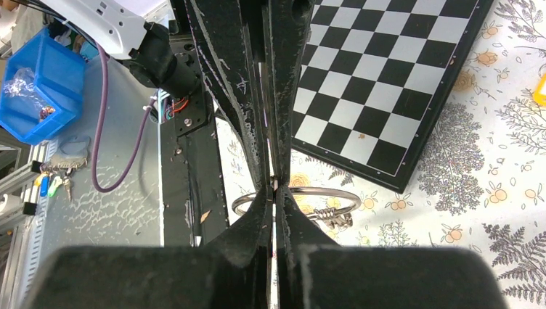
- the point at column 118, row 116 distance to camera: 0.685m
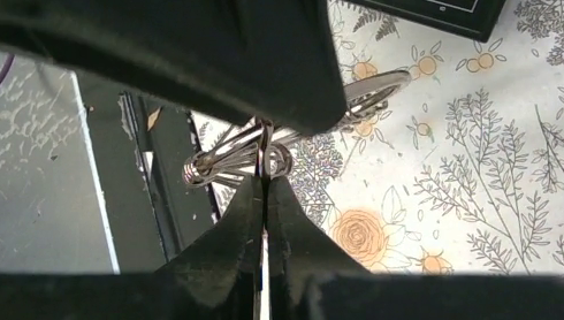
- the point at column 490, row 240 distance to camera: 0.317m
